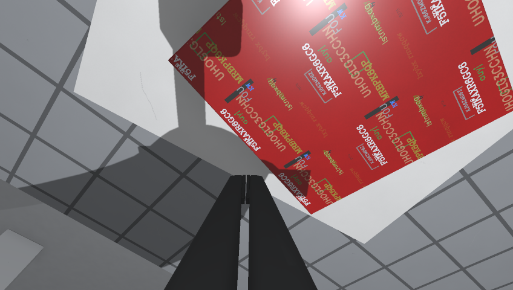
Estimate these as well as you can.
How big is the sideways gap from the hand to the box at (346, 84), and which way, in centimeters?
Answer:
right: 5.5 centimeters
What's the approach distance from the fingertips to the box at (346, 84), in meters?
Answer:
0.028 meters
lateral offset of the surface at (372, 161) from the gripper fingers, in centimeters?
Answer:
right: 7.9 centimeters
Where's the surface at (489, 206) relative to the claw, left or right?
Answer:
right
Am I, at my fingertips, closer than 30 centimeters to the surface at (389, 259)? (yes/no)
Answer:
yes
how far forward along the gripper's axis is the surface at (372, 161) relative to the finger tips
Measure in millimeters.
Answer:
27 millimeters
